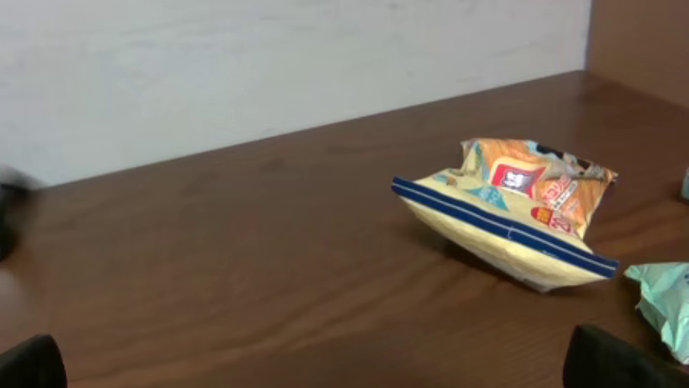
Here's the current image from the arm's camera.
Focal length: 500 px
> Which object lies further away from the lens, point (x=39, y=221) or point (x=39, y=333)? Answer in a sentence.
Seen from the camera, of point (x=39, y=221) and point (x=39, y=333) the further one is point (x=39, y=221).
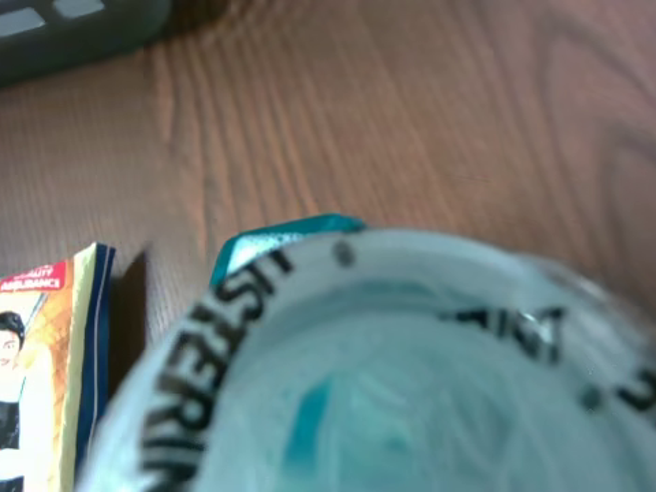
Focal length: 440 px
> Which object lies further away from the lens, point (x=6, y=383) or point (x=533, y=66)? Answer in a sentence.
Seen from the camera, of point (x=6, y=383) and point (x=533, y=66) the further one is point (x=533, y=66).
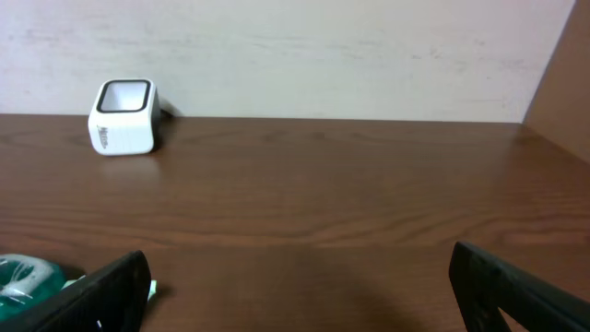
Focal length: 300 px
> Which object lies further away from the lens, point (x=68, y=245) or point (x=572, y=225)? Answer in a sentence.
Seen from the camera, of point (x=68, y=245) and point (x=572, y=225) the further one is point (x=572, y=225).
